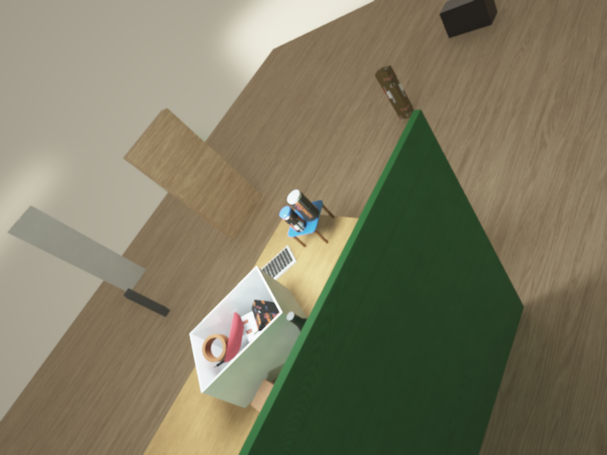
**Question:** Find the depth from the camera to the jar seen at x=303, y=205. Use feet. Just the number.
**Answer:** 4.9

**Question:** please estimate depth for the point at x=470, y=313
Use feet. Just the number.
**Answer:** 3.9

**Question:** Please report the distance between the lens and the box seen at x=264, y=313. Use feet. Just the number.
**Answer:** 4.4

